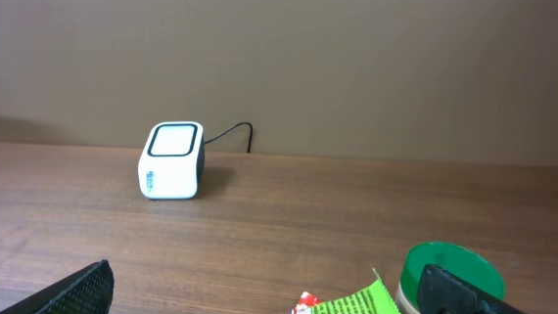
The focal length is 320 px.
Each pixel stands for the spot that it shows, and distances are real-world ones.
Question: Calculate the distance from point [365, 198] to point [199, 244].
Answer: 25.9 centimetres

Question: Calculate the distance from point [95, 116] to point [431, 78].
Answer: 66.6 centimetres

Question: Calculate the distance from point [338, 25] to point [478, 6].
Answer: 21.1 centimetres

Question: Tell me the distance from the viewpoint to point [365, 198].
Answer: 49.5 centimetres

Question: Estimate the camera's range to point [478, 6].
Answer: 50.1 centimetres

